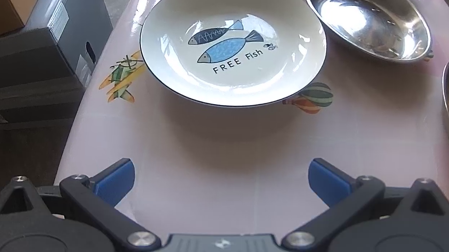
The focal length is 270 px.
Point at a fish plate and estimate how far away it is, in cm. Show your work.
Location: (236, 41)
Edge pixels: (139, 42), (326, 42)
Apparent size = 326 − 139 = 187 px
True size ≈ 19.1 cm
Distance = focal length × true size / apparent size = 270 × 19.1 / 187 = 27.6 cm
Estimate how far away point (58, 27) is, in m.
0.499
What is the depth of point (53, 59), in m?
0.529
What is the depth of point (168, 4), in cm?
29.6
